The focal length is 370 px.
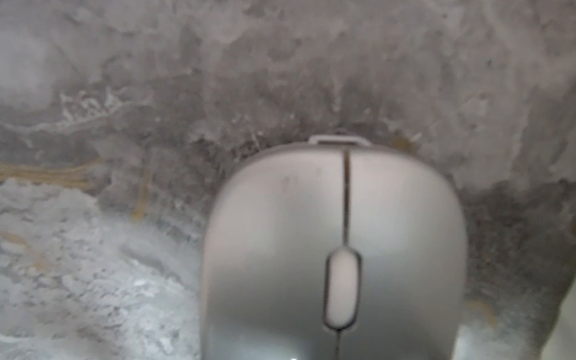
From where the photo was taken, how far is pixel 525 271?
0.10 meters

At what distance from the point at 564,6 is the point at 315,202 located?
5.9 cm

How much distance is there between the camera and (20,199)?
82 millimetres

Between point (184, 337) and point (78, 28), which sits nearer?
point (78, 28)

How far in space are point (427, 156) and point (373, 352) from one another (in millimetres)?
41

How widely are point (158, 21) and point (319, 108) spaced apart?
3.4 cm

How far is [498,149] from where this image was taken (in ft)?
0.27

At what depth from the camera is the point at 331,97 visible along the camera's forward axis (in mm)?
77

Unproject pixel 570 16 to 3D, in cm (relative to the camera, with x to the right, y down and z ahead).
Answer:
(5.5, -2.9, 7.3)

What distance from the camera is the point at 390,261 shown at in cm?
7.0

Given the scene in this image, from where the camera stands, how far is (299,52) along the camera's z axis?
0.241 ft

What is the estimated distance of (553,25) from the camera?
0.242ft

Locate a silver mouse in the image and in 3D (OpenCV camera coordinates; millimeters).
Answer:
(333,298), at (9, 21, 70)

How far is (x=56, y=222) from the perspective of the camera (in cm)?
8.4

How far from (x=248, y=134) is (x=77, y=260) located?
0.168 ft

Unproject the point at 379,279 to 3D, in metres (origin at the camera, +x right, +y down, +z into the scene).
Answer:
(0.017, 0.018, 0.070)

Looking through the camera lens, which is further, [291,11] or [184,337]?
[184,337]
